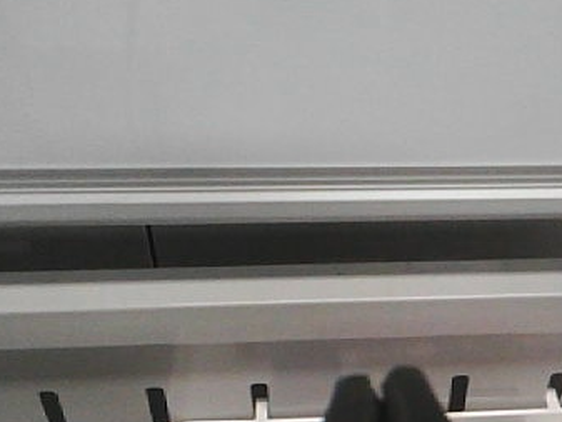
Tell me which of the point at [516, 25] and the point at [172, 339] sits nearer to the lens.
the point at [516, 25]
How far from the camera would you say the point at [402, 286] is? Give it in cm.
28.4 cm
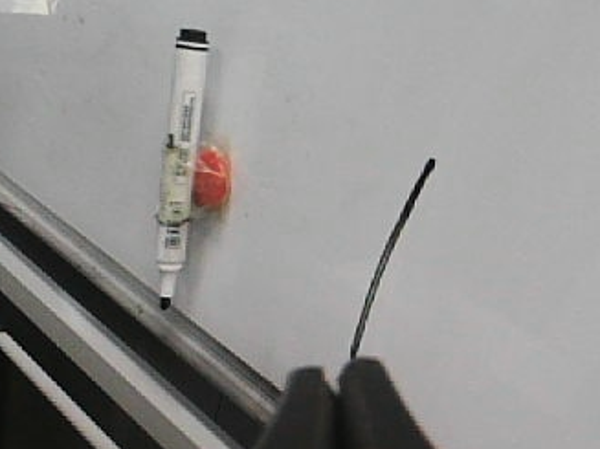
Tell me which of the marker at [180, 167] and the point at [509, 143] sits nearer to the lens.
the point at [509, 143]
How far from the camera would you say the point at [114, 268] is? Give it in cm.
51.5 cm
